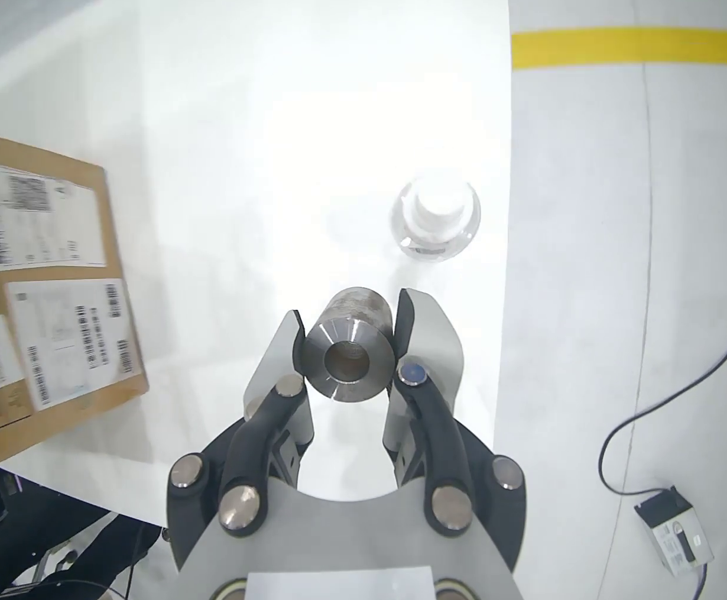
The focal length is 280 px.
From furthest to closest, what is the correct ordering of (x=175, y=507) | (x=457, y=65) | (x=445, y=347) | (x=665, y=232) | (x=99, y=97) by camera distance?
(x=665, y=232) → (x=99, y=97) → (x=457, y=65) → (x=445, y=347) → (x=175, y=507)

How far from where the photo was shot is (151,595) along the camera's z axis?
118.5 cm

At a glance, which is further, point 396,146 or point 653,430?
point 653,430

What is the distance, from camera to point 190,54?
23.4 centimetres

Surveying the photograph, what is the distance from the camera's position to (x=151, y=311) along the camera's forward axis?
0.283 m

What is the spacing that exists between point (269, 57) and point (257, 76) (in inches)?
0.68

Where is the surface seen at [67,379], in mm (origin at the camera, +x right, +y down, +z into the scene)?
(-247, 67, 224)

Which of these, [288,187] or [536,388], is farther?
[536,388]

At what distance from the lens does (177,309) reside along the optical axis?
0.907 feet

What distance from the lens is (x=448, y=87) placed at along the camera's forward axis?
0.656 ft

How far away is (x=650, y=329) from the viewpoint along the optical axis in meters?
0.677

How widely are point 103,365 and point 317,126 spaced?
0.937 ft

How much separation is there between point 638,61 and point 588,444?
39.04 inches

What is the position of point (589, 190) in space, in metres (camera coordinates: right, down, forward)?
(0.556, -0.264, 0.673)

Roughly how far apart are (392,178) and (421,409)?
0.186 metres

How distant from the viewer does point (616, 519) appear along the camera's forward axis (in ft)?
2.441

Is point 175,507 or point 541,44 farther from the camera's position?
point 541,44

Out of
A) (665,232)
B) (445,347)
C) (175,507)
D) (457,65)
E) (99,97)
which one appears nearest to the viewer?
(175,507)

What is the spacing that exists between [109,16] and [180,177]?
0.190 meters

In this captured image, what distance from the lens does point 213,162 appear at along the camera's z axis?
0.805 ft

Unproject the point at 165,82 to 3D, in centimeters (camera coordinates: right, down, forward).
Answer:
(-17.9, -19.5, 24.2)

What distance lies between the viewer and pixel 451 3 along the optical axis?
0.625 ft

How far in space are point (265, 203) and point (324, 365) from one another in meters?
0.182
